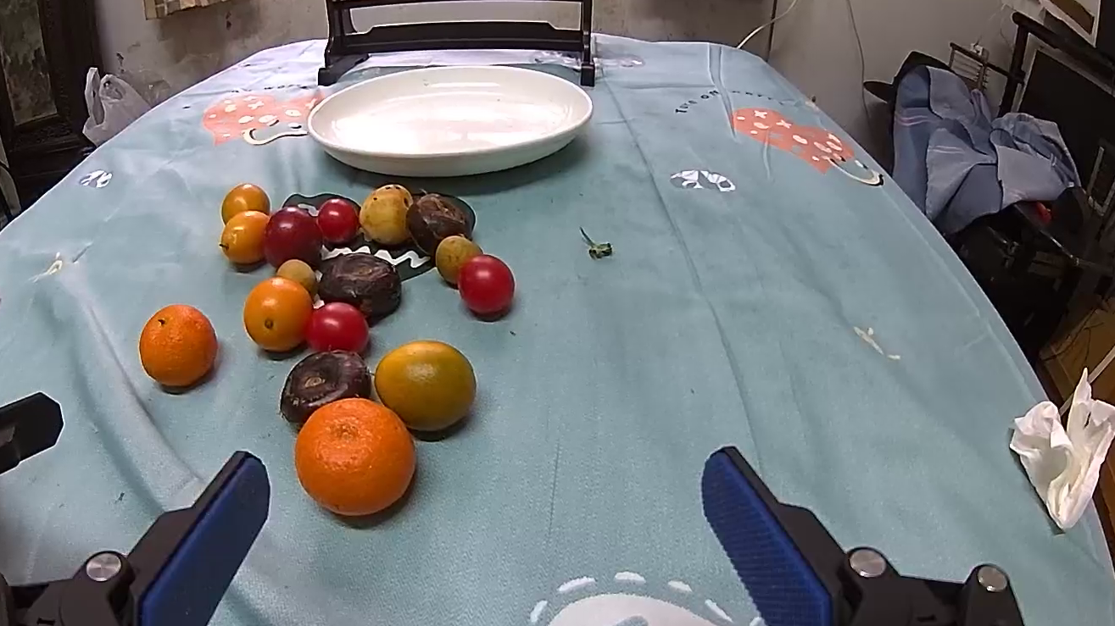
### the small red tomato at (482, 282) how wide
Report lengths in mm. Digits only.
29

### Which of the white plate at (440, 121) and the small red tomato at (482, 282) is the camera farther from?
white plate

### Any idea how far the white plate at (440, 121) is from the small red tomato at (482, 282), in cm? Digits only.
27.4

